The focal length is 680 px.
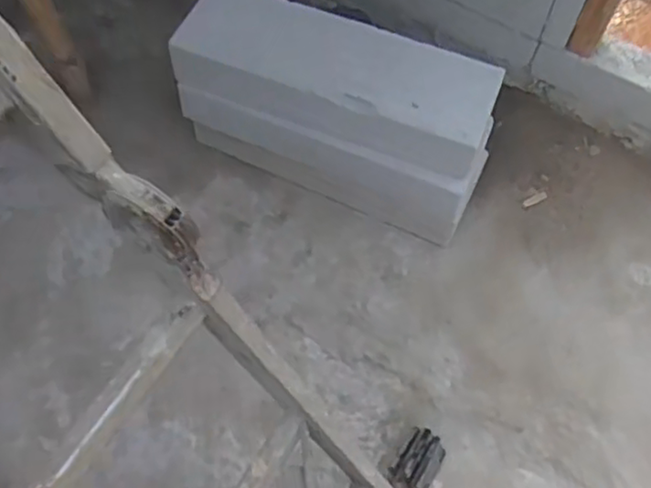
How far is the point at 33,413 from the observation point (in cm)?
121.0

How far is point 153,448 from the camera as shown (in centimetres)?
120.6

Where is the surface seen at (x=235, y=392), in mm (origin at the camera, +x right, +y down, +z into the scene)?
(-161, 267, 1224)

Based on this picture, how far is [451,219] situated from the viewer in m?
1.30

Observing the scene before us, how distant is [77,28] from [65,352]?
0.79m

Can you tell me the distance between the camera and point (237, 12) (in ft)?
4.21

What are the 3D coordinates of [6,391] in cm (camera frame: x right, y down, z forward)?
(-57.2, 26.5, 123.8)

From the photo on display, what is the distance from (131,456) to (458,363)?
0.61m

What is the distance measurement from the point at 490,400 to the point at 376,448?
0.23m

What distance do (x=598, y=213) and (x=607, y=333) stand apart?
25.7cm

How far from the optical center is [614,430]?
4.046 ft

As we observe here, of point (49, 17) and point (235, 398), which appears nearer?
point (235, 398)

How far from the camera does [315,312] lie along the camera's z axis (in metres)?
1.31

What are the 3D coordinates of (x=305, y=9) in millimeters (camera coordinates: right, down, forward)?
(-37, -445, 1284)

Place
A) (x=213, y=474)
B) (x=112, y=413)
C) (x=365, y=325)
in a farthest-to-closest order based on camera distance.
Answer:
(x=365, y=325)
(x=213, y=474)
(x=112, y=413)

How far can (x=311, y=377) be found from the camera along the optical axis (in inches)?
49.35

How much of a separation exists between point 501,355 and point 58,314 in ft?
2.81

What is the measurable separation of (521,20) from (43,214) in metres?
1.04

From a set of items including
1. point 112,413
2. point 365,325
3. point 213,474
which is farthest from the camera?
point 365,325

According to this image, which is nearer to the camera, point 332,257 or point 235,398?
point 235,398

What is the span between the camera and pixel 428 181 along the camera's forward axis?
1.26m

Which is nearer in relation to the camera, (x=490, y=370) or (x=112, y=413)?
(x=112, y=413)

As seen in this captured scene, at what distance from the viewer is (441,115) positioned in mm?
1172
